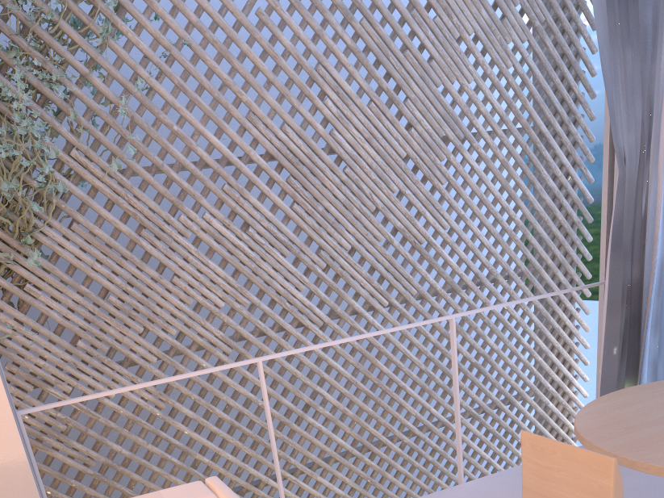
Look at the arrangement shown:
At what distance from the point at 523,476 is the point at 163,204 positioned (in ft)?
12.1

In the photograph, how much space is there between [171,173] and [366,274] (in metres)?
1.10

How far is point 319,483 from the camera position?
355 cm

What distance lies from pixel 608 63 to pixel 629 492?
1060mm

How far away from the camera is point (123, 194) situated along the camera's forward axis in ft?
10.00

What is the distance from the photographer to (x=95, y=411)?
295 centimetres

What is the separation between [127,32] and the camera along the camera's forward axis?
3114 millimetres

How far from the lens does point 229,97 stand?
4662 mm

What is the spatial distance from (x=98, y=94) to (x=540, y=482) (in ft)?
8.55

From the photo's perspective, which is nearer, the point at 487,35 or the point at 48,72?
the point at 48,72

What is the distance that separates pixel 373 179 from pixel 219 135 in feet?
2.68

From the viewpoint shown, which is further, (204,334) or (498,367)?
(498,367)

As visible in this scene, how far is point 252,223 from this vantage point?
3357 mm

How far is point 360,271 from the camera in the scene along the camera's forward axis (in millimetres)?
3669

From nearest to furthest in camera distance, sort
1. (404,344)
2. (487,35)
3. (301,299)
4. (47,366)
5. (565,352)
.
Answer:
(47,366)
(301,299)
(487,35)
(565,352)
(404,344)

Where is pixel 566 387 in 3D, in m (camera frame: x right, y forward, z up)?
(1.58, 4.52, -0.89)

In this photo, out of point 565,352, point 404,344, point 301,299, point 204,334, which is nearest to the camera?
point 204,334

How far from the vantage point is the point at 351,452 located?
142 inches

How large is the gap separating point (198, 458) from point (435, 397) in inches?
59.2

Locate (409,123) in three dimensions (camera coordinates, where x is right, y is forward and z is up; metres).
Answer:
(0.39, 3.93, 0.59)

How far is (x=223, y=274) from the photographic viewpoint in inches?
128

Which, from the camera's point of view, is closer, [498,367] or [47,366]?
[47,366]

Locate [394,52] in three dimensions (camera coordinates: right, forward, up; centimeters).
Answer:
(30, 381, 87)
